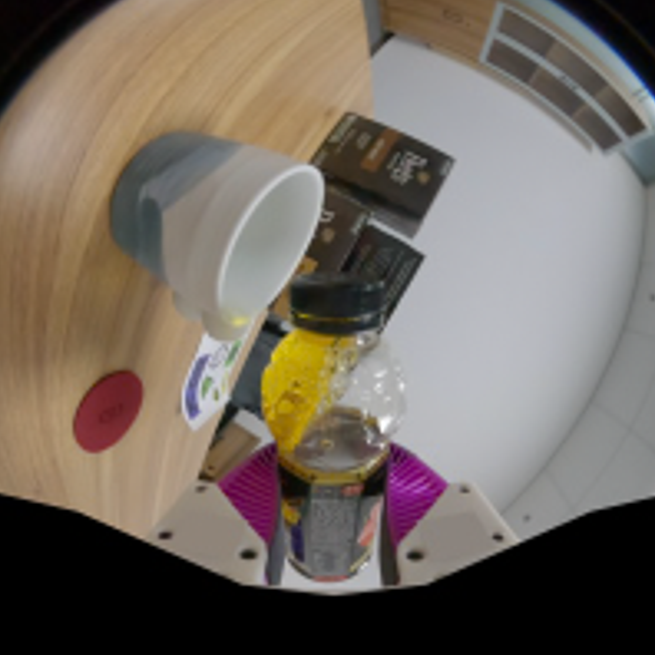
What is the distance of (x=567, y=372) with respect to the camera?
1.355 meters

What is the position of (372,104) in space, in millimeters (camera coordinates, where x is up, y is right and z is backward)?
(333, 63, -329)

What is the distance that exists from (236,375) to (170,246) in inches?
16.59

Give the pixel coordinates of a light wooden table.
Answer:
[81, 163]

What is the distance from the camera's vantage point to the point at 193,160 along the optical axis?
0.102 m

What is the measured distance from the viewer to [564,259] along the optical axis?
127.3 cm

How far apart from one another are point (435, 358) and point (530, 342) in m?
0.619

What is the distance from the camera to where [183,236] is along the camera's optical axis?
9.9cm

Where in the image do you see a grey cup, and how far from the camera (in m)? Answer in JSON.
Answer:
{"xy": [229, 223], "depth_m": 0.094}

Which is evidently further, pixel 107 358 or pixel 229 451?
pixel 229 451

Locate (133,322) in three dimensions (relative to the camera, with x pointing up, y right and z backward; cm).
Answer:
(0.4, -14.5, -18.1)

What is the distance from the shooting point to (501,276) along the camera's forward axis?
138.2cm

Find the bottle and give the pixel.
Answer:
(329,411)

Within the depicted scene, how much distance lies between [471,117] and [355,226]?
177.3 cm

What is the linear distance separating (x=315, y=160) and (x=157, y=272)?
252 millimetres

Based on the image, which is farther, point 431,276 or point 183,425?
point 431,276

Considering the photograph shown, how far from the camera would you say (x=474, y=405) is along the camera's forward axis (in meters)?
1.503

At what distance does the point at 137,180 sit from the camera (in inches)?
3.96

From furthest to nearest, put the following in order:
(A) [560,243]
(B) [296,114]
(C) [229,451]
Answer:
(A) [560,243]
(C) [229,451]
(B) [296,114]

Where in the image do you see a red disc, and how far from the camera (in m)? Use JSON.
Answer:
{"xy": [107, 411], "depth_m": 0.181}

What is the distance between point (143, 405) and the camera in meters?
0.242
